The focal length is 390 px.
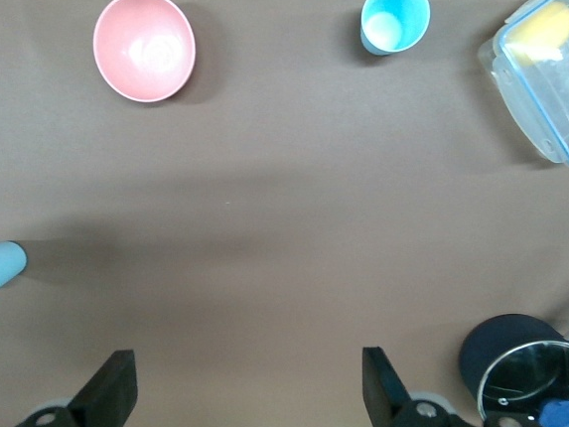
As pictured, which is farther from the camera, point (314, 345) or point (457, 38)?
point (314, 345)

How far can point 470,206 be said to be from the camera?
0.56m

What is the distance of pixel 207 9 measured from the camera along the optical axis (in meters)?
0.52

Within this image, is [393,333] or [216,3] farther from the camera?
[393,333]

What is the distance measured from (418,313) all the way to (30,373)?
2.238ft

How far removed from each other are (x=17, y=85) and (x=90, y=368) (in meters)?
0.48

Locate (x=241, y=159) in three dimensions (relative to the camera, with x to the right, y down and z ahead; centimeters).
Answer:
(-6.3, -8.0, 56.8)

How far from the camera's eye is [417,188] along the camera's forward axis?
1.849 feet

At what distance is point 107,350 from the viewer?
652 mm

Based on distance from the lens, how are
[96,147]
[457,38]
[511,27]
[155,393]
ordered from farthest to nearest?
[155,393], [96,147], [457,38], [511,27]

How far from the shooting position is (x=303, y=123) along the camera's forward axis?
55.2 cm

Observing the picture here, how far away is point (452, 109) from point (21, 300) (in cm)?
75.1

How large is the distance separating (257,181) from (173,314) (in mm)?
264

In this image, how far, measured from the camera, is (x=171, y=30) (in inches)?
20.43

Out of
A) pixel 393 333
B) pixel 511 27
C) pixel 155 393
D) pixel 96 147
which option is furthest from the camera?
pixel 155 393

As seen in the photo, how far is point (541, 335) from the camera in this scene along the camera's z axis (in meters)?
0.54

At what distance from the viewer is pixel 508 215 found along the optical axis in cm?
56.5

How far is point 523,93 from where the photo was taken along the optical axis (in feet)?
1.52

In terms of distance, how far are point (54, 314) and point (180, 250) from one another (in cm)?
25.8

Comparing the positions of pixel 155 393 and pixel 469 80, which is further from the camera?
pixel 155 393

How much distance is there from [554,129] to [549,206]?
0.14 m

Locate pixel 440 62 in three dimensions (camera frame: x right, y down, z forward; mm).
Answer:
(212, -207, 525)

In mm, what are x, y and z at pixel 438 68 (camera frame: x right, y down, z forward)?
(210, -199, 526)
